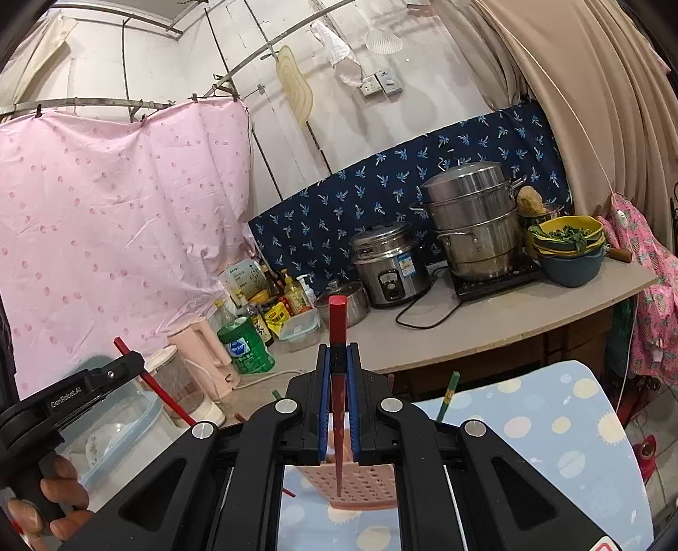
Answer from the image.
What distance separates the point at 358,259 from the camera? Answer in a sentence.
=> The point at 358,259 appears at a camera distance of 92 centimetres.
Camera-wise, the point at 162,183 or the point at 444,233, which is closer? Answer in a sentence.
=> From the camera's viewpoint, the closer of the point at 162,183 and the point at 444,233 is the point at 444,233.
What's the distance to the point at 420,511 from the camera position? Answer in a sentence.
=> Measured from the camera, the point at 420,511 is 4 centimetres away.
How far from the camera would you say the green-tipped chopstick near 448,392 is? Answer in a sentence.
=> From the lens, the green-tipped chopstick near 448,392 is about 26 centimetres away.
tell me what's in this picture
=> a black gripper holds a stick over a pink perforated basket on a blue patterned surface, with a rice cooker, a stacked metal steamer and bottles on a counter behind it.
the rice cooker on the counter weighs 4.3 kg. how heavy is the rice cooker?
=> the rice cooker weighs 4.3 kg.
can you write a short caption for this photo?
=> a gripper holds a red-ended stick upright in a cluttered kitchen.
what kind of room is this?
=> a cluttered home kitchen
